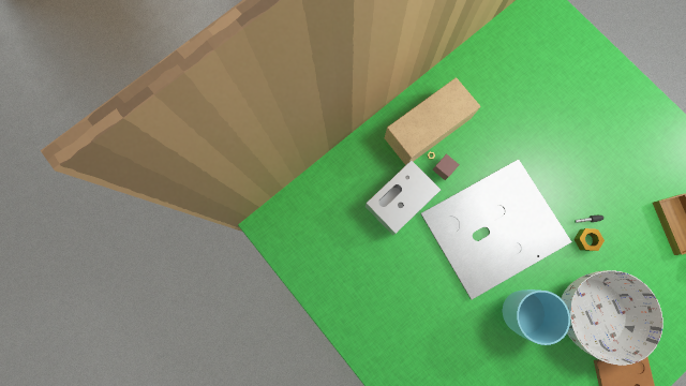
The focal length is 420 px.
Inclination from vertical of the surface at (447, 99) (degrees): 90
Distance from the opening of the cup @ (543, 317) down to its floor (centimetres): 7.7
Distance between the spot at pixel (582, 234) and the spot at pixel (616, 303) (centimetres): 13.7
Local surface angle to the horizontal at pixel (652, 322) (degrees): 84
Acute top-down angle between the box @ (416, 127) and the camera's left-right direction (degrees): 37
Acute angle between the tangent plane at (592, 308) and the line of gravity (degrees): 90
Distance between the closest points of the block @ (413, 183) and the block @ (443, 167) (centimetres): 2.9
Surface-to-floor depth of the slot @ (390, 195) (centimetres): 3.0
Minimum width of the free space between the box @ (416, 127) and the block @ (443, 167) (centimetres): 2.8
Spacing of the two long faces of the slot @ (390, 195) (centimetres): 1.7
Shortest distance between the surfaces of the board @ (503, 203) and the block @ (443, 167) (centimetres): 3.2
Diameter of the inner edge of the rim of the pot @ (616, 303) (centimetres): 14.6
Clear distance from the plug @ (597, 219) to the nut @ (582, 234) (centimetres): 1.1
